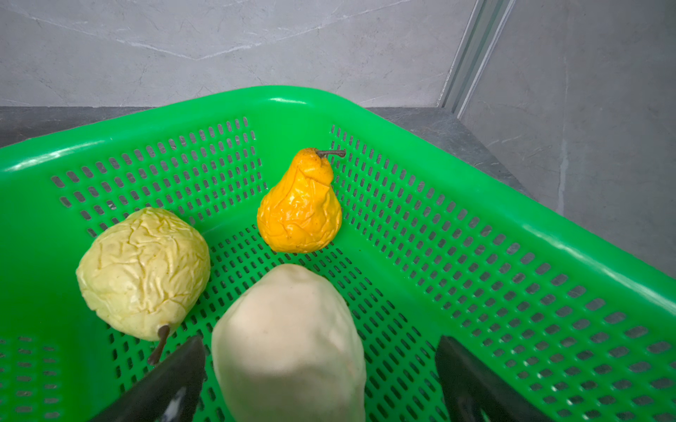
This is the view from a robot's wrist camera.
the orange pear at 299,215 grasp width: 5.7 cm
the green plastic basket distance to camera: 14.1 cm
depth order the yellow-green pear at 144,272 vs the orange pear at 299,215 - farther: The orange pear
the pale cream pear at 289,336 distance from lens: 9.8 cm
